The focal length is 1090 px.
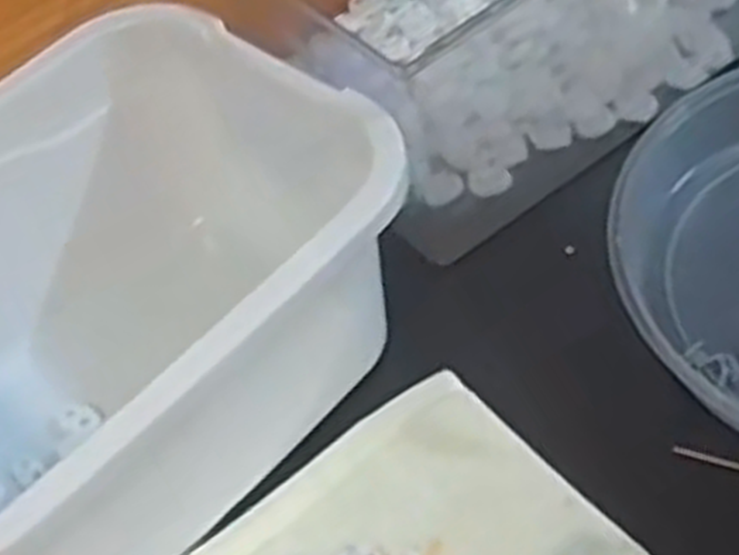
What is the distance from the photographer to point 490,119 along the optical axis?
581 millimetres

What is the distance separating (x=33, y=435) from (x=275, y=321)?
0.19m

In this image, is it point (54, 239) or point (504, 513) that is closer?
point (504, 513)

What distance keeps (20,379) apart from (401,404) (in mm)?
187

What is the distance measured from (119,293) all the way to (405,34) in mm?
215

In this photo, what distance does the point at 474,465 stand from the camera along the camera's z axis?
1.488ft

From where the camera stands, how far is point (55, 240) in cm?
53.1

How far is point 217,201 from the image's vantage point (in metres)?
0.57

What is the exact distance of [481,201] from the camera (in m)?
0.57

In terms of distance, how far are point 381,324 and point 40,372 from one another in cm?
17.2

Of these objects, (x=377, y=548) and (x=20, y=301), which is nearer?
(x=377, y=548)

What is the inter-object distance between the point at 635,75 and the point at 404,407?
0.766ft

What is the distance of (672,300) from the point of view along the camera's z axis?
501mm

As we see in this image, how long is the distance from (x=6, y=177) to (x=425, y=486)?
24.1 cm

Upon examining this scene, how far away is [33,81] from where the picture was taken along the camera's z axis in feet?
1.66

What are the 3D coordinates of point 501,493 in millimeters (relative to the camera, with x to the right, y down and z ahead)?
(55, 89, 446)

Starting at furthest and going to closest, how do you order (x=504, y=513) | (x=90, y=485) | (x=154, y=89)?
(x=154, y=89) > (x=504, y=513) > (x=90, y=485)

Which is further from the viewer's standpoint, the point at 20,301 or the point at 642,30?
the point at 642,30

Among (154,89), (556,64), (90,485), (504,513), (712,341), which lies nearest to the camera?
(90,485)

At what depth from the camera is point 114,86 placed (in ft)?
1.73

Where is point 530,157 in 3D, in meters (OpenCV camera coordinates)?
(0.085, -0.063, 0.575)

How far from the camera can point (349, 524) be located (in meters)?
0.45

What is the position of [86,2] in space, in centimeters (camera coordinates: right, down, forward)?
(-14.5, -14.1, 56.8)
